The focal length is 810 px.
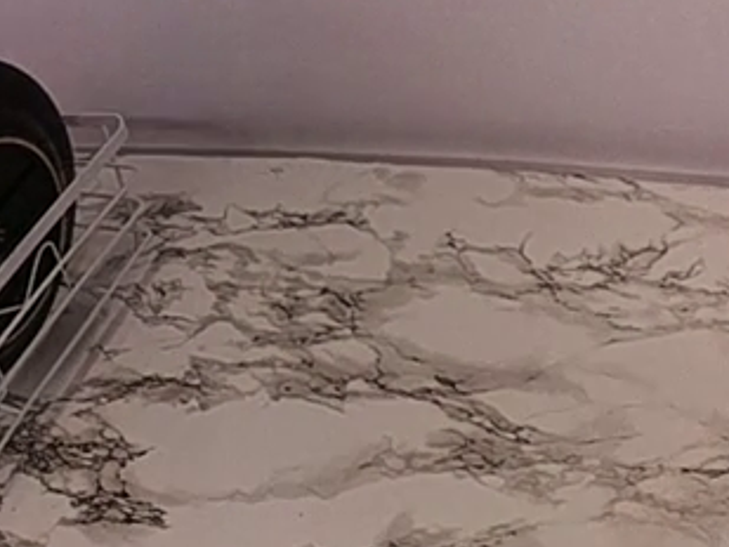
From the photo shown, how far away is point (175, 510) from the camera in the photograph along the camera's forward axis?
0.437 meters

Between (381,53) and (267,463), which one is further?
(381,53)

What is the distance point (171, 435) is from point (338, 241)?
181 millimetres

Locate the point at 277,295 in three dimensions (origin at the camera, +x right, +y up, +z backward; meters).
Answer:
(-0.058, -0.015, -0.543)

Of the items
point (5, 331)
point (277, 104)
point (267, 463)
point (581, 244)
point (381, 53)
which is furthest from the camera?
point (277, 104)

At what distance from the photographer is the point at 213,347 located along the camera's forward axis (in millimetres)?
522

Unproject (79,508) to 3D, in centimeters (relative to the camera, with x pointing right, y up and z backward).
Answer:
(-16.9, -14.0, -45.0)

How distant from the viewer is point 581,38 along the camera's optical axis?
51.5cm

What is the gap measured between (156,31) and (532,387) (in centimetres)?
42.1

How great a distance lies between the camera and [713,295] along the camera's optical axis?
0.460 m

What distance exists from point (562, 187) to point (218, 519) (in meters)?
0.321

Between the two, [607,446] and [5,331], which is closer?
[607,446]

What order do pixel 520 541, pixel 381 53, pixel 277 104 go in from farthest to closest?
1. pixel 277 104
2. pixel 381 53
3. pixel 520 541

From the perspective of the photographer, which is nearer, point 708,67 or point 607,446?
point 607,446

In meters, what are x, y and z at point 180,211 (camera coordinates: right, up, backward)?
(-0.147, 0.050, -0.636)

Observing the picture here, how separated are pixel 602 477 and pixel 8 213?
37.7 centimetres

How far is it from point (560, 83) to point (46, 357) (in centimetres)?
41.2

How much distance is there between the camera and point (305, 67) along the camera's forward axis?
616 millimetres

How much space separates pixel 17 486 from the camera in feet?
1.541

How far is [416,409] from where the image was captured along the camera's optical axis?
45.3cm

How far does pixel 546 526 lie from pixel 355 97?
14.38 inches

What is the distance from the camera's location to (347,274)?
54.2cm

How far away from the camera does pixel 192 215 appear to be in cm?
62.7
